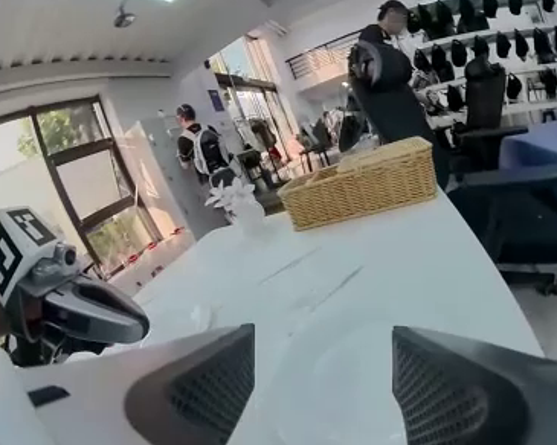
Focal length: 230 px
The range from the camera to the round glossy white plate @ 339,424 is 0.128 meters.
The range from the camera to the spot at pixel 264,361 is 0.215 meters.
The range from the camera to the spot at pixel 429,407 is 0.054 meters.
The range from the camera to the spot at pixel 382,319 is 0.198 meters.
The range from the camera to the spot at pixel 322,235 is 0.424 meters.
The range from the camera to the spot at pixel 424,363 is 0.060 meters.
